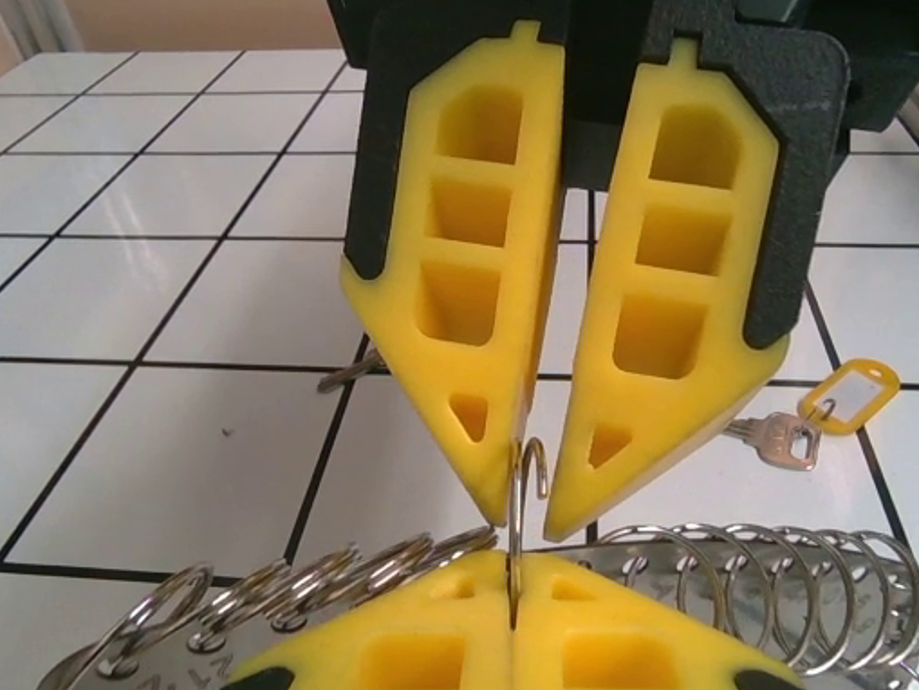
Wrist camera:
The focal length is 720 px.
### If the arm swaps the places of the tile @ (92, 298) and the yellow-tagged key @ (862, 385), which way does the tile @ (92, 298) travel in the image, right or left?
right

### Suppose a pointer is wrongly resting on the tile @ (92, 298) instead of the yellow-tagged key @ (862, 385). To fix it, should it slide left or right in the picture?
right

